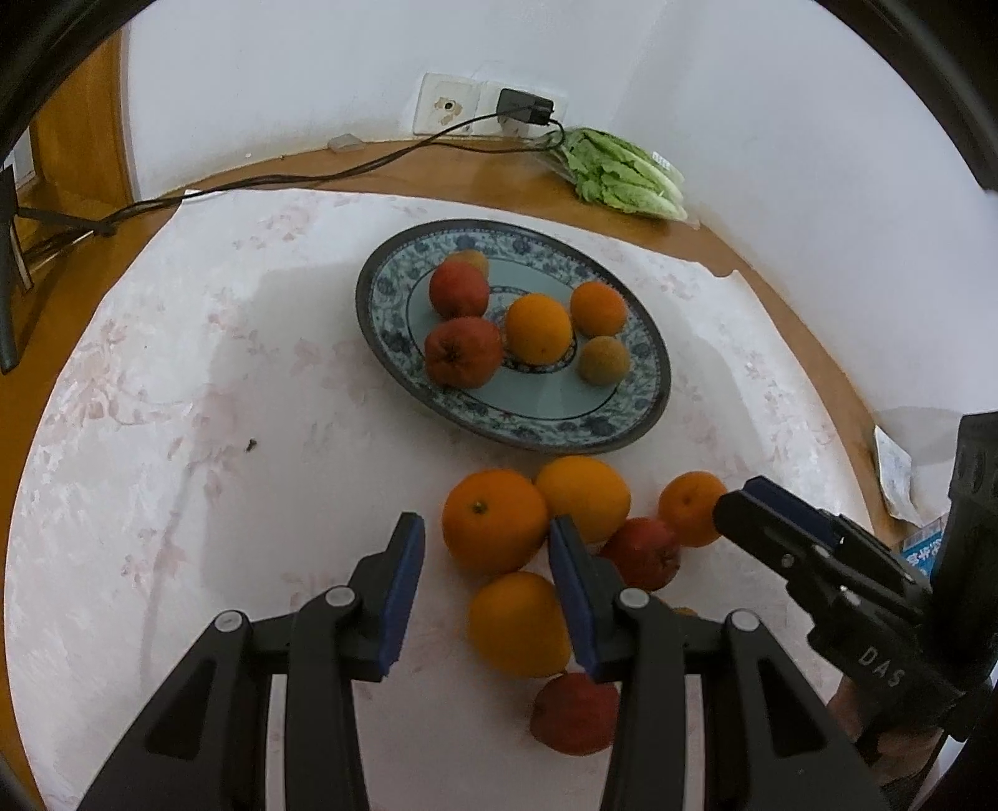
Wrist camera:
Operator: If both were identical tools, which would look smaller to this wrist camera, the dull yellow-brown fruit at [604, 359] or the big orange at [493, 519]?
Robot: The dull yellow-brown fruit.
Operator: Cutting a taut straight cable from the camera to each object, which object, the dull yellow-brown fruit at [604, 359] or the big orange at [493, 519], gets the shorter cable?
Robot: The big orange.
